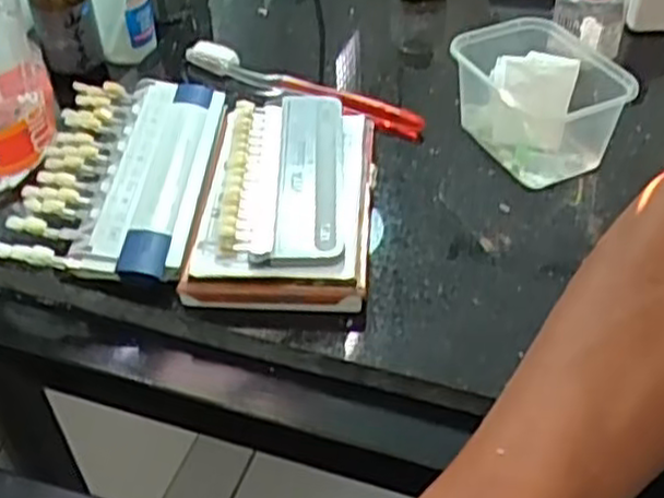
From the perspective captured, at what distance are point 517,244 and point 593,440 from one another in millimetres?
176

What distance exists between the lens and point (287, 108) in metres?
0.510

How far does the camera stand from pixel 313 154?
47.7cm

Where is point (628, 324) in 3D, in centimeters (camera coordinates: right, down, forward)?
(12.3, 3.1, 32.7)

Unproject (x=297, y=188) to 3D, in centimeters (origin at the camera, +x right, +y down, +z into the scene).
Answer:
(-1.9, -3.4, 45.3)

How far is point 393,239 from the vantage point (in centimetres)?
45.5

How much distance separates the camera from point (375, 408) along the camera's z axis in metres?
0.416

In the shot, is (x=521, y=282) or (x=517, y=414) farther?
(x=521, y=282)

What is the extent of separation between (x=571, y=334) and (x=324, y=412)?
0.157 meters

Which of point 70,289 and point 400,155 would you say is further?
point 400,155

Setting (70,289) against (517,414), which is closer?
(517,414)

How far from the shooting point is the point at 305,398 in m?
0.437

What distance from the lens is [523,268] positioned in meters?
0.439

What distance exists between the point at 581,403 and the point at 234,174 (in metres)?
0.236

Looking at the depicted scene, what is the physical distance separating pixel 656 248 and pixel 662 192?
0.036 m

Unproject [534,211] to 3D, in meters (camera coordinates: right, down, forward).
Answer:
(0.121, -0.022, 0.474)

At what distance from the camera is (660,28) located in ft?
2.069

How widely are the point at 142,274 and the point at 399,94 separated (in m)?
0.239

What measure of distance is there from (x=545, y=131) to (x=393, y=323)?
0.157 metres

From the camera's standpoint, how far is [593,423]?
0.974 feet

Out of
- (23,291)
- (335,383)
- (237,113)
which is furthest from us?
(237,113)

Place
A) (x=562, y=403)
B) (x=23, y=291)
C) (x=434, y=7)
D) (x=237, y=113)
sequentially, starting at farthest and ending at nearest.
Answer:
1. (x=434, y=7)
2. (x=237, y=113)
3. (x=23, y=291)
4. (x=562, y=403)

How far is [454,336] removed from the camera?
1.322ft
